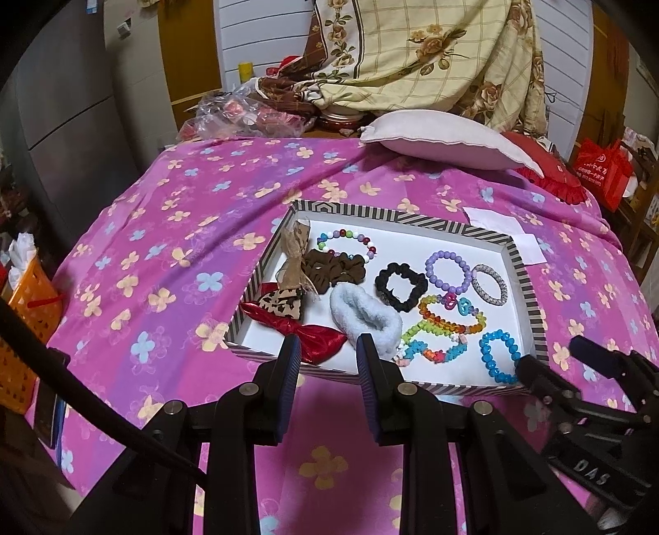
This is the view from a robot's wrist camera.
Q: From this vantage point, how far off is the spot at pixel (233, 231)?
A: 0.355 metres.
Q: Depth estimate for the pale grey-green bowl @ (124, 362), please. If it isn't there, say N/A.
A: N/A
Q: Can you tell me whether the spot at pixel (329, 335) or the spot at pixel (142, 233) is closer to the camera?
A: The spot at pixel (329, 335).
